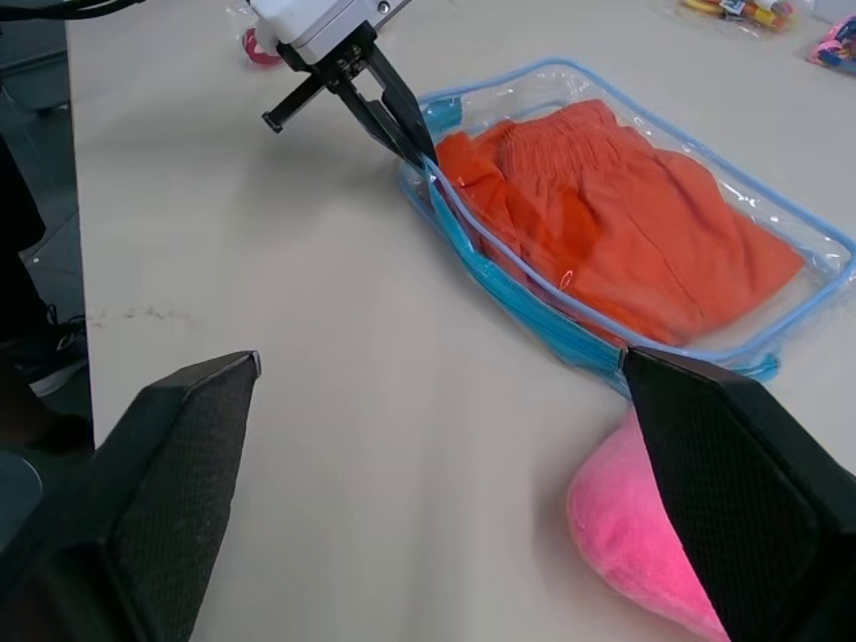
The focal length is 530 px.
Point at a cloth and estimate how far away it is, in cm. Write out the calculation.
Location: (619, 220)
Edge pixels: (506, 120), (734, 319)
Apparent size = √((734 − 506)² + (319 − 120)²) = 303 px
Actual size ≈ 18.6 cm
Depth = focal length × actual size ÷ apparent size = 530 × 18.6 ÷ 303 = 32.5 cm
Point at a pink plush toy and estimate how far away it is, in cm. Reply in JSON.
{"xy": [622, 531], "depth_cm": 17.9}
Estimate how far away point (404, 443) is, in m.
0.239
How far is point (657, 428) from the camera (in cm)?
8.7
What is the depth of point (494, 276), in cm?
26.6
